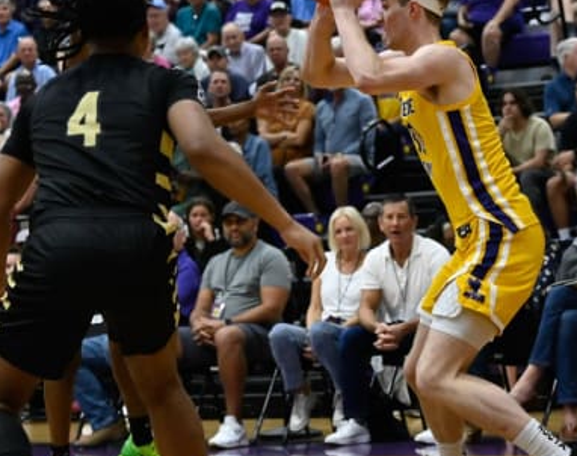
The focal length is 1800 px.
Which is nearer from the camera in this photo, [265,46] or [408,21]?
[408,21]

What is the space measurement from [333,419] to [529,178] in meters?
2.27

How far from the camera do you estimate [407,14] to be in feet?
21.8

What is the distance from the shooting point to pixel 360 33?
20.3 feet

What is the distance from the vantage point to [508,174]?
21.4 feet

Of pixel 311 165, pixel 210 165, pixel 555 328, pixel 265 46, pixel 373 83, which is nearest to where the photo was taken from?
pixel 210 165

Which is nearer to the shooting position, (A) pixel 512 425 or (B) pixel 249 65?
(A) pixel 512 425

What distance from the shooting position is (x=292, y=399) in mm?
11147

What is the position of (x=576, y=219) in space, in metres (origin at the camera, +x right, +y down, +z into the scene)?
(1.98, -0.06, 12.30)

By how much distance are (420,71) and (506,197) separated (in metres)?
0.58

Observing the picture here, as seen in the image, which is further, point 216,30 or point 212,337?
point 216,30

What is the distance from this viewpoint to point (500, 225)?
254 inches

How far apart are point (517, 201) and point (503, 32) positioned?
368 inches

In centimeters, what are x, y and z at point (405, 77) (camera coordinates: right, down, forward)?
(41, -52, 625)

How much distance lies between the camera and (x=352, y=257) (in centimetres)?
1117

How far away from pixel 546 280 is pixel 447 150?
15.0ft

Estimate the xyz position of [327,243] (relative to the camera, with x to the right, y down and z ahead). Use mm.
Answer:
(283, 117, 13225)

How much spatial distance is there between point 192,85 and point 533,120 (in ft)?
26.4

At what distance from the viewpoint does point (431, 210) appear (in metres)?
14.2

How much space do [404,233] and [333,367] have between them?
95 cm

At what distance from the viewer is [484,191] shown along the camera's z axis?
6.46 m

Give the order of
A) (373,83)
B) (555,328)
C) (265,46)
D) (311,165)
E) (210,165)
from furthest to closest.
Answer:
(265,46) → (311,165) → (555,328) → (373,83) → (210,165)

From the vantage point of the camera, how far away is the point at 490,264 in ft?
21.1
